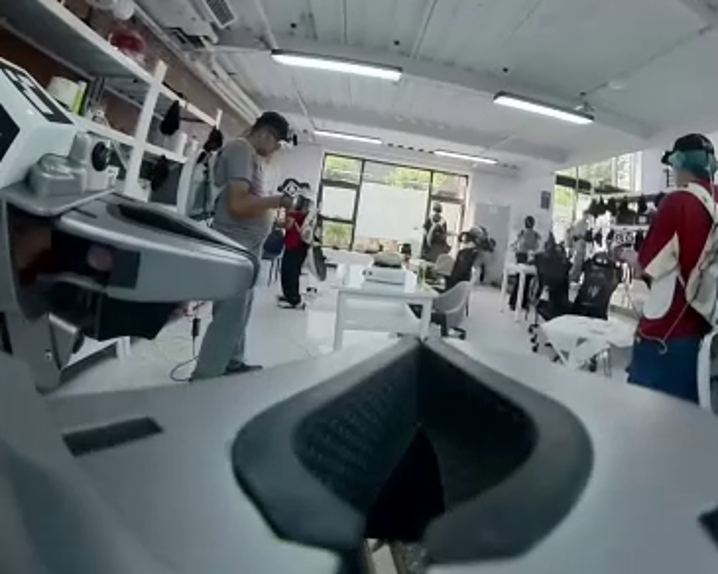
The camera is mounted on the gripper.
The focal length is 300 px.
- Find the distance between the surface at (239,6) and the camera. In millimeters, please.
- Approximately 1861 mm
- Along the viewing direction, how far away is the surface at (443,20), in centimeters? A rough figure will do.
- Approximately 166 cm
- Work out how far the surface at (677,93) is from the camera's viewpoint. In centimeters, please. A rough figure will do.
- Approximately 143 cm
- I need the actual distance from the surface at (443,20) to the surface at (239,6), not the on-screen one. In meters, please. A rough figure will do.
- Approximately 1.87 m
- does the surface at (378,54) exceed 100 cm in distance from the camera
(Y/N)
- Y
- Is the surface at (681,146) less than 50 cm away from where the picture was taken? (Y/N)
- N
